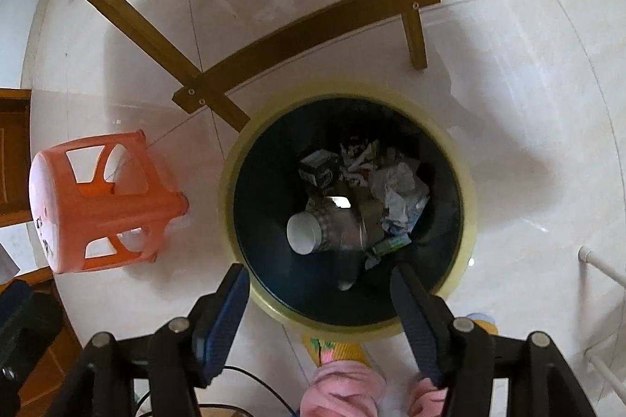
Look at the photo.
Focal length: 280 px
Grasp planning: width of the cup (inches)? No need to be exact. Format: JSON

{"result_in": 2}

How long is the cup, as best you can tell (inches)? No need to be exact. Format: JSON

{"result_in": 4}

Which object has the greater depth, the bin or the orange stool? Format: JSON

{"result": "orange stool"}

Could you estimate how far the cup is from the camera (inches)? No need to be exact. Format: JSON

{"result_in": 14}

